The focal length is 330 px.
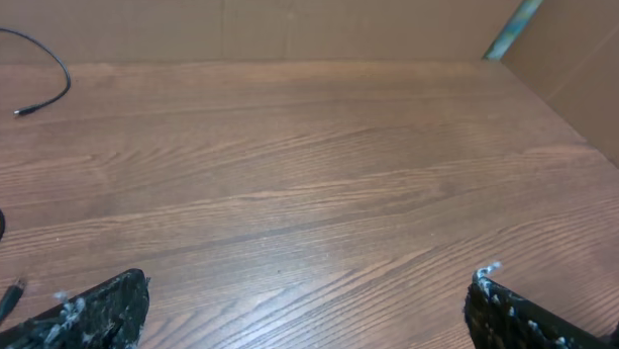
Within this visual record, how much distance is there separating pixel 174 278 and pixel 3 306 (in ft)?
0.59

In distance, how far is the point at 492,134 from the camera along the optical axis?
0.79m

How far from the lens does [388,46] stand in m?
0.88

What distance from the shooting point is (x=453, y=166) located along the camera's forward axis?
686 mm

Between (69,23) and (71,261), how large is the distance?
0.45 meters

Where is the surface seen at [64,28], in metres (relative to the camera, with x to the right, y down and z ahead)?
(-0.452, -0.268, 0.599)

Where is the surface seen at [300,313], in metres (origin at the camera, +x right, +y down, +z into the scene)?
(-0.012, 0.184, 0.436)

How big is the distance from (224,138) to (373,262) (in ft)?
1.11

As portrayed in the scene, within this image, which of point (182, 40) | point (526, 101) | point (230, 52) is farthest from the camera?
point (526, 101)

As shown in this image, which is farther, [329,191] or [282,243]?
[329,191]

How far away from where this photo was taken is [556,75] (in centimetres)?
91.3

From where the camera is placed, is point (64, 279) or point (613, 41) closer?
point (64, 279)

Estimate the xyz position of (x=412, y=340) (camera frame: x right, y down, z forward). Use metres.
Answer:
(0.140, 0.225, 0.443)

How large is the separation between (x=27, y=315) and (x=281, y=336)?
0.29 m

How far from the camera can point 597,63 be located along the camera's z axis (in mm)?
820

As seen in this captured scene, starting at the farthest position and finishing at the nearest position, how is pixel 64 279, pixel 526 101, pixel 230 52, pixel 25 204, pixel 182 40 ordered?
pixel 526 101 > pixel 230 52 > pixel 182 40 > pixel 25 204 > pixel 64 279

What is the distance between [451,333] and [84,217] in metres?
0.54

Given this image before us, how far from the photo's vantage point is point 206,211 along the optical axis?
50.1 centimetres

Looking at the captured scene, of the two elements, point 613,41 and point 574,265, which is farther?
point 613,41

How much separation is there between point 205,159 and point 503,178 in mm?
607

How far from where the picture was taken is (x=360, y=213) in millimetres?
558

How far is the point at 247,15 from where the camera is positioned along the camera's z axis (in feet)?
2.27

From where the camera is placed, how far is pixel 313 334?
0.42m
